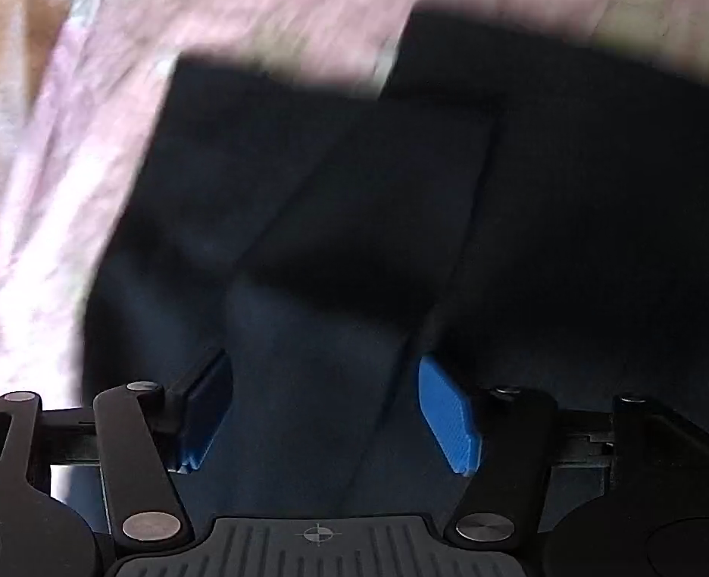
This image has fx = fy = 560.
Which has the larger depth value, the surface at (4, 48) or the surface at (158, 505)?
The surface at (4, 48).
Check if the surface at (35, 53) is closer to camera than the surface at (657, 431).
No.
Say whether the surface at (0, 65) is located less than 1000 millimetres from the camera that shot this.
Yes.
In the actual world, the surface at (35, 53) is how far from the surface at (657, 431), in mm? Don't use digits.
Six hundred seventeen millimetres.
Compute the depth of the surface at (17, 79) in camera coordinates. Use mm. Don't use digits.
Four hundred eighty-nine millimetres.
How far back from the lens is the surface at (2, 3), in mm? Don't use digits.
Four hundred forty-nine millimetres.
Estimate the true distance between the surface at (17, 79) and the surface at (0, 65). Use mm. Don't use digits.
Twenty-five millimetres.
